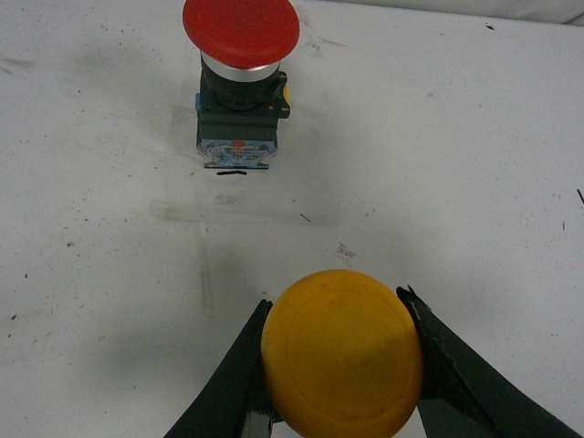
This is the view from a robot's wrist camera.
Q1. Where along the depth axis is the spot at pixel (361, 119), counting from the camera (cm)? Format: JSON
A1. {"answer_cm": 20.9}

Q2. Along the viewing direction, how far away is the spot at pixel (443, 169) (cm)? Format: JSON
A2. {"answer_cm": 20.6}

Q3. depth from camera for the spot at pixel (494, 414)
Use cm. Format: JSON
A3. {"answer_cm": 6.1}

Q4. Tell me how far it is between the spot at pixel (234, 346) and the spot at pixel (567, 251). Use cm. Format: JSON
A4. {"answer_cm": 20.7}

